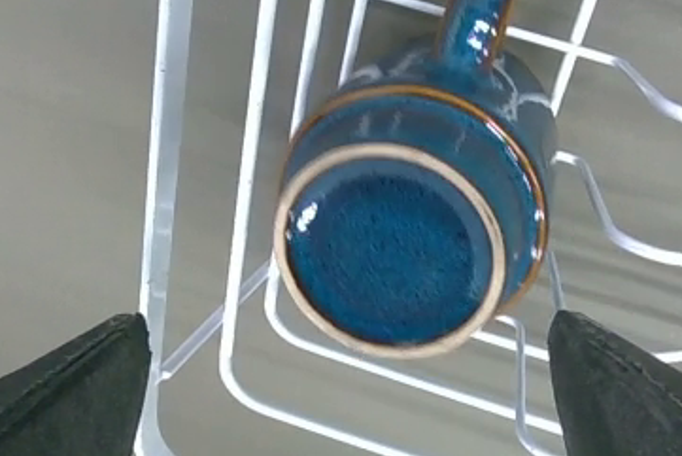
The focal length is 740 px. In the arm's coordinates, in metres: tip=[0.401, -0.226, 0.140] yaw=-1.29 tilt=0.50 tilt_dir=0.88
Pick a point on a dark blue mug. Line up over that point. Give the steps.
Dark blue mug: at (412, 239)
Going straight down, the gripper lands at: (363, 302)
Offset right in the picture ≈ 0.010 m
Offset up in the picture ≈ 0.015 m
Picture right, in the arm's axes = (cos(yaw), sin(yaw)) = (cos(-1.29), sin(-1.29)) = (0.277, -0.961)
Picture up, in the arm's axes = (-sin(yaw), cos(yaw)) = (0.961, 0.277)
Move = offset right × picture right + offset up × picture up = 0.010 × (0.277, -0.961) + 0.015 × (0.961, 0.277) = (0.017, -0.005) m
Target = tip + move = (0.401, -0.226) + (0.017, -0.005) = (0.418, -0.231) m
Distance to move = √(0.017² + (-0.005)²) = 0.018 m
Already lined up (within 0.02 m)? 0.018 < 0.02, so yes
